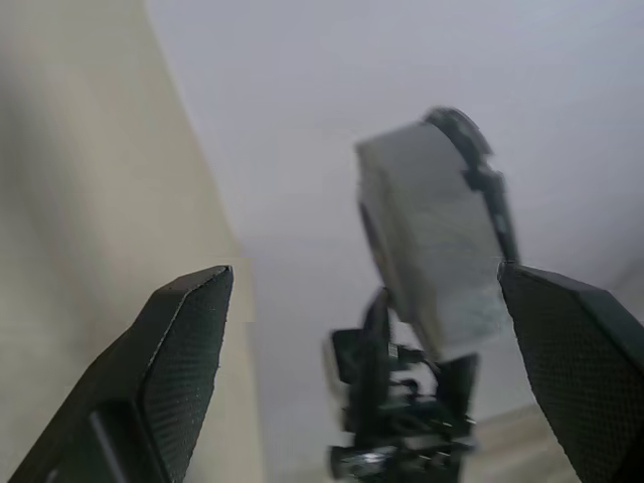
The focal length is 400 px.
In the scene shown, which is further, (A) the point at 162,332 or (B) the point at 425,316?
(B) the point at 425,316

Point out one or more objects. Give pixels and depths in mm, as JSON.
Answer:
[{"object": "housing", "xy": [429, 230], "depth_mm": 120}]

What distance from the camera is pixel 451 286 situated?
0.120m

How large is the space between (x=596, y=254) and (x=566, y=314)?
969mm

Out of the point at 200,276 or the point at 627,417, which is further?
the point at 200,276

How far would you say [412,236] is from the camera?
121mm

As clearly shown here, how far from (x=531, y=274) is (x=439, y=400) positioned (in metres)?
0.126

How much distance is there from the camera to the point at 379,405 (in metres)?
0.189

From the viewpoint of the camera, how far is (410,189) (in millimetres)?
123

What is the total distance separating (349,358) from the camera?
0.208 m

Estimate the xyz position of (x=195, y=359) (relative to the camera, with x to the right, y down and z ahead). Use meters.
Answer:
(-0.025, 0.023, 0.077)

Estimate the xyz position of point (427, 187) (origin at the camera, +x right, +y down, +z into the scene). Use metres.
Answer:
(0.032, -0.017, 0.122)

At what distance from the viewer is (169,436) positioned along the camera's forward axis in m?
0.065

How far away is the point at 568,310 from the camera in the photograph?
0.075m

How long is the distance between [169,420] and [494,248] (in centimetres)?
9.7

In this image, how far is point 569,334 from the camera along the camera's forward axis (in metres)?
0.074

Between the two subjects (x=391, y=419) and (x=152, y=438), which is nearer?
(x=152, y=438)

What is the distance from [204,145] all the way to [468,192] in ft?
1.732
